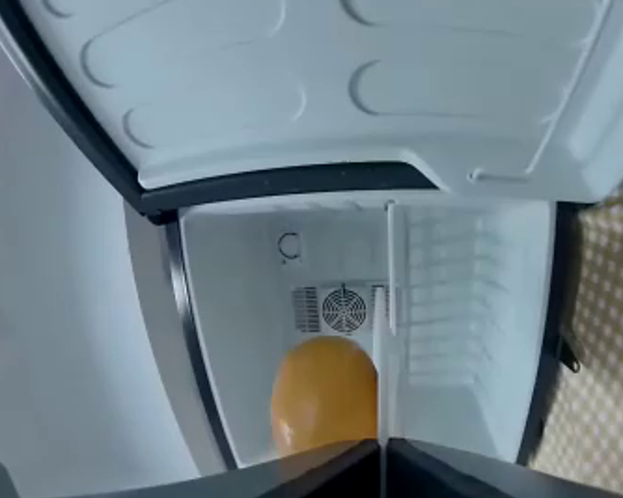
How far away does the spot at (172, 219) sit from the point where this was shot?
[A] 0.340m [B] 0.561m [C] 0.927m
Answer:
A
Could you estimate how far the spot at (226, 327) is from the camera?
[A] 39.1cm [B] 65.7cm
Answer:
A
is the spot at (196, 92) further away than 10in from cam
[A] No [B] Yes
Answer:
A
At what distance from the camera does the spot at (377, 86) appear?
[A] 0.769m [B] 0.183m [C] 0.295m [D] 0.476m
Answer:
B
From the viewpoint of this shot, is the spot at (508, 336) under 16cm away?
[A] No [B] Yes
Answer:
A
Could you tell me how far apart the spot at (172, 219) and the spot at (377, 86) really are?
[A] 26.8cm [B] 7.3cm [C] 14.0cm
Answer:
A
